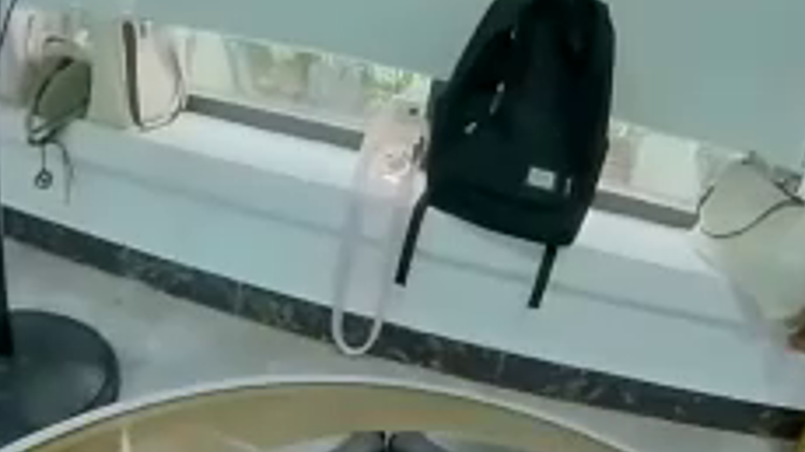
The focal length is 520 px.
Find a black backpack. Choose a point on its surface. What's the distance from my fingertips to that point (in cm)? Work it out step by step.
Where the fingertips would meet: at (408, 422), depth ≈ 11.0 cm
Black backpack: at (523, 113), depth ≈ 93.8 cm
Forward = object depth − fingertip depth = 93.8 − 11.0 = 82.8 cm
Right of the fingertips ≈ 26.7 cm
Down from the fingertips ≈ -17.4 cm
Straight-line distance = √(forward² + right² + down²) = √(82.8² + 26.7² + (-17.4)²) = 88.7 cm
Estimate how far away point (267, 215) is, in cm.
105.4
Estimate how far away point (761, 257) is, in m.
0.870
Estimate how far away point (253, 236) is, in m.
1.074
